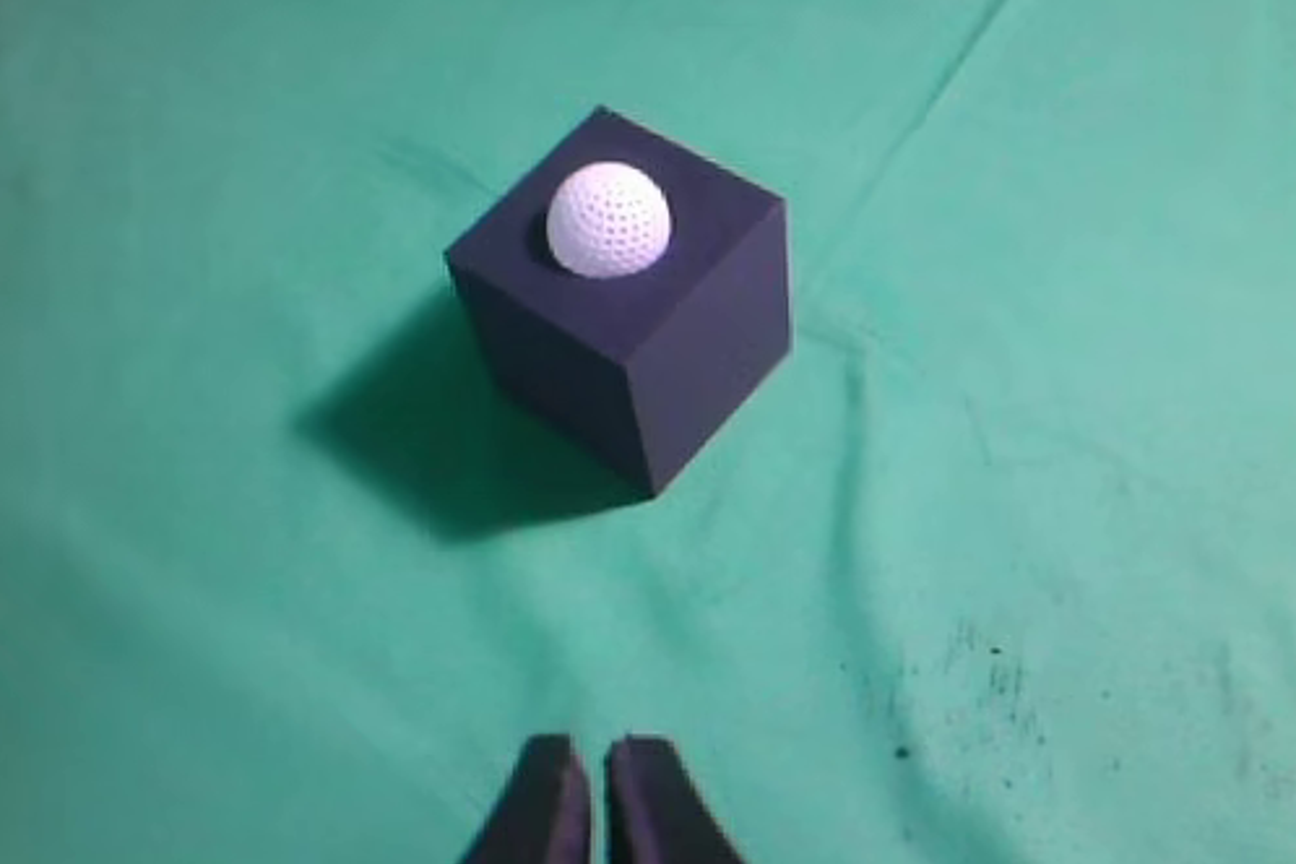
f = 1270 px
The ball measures 3.9 cm across.
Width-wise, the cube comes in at 11.3 cm.
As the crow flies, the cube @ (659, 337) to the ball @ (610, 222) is 4.1 cm.
